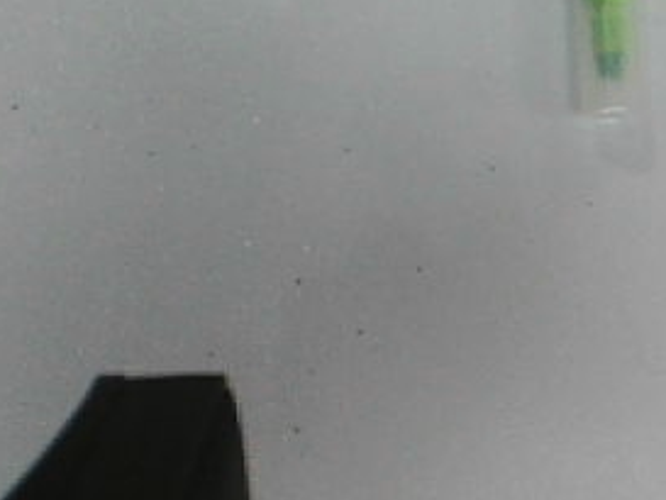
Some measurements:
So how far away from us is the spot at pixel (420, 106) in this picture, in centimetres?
About 31.7cm
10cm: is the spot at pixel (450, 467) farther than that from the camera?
Yes
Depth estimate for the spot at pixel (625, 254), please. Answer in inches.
About 12.1in
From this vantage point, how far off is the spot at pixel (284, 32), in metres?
About 0.323m
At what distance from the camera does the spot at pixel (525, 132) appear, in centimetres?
About 31.3cm
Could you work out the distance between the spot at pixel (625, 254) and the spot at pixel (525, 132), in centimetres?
About 4.1cm
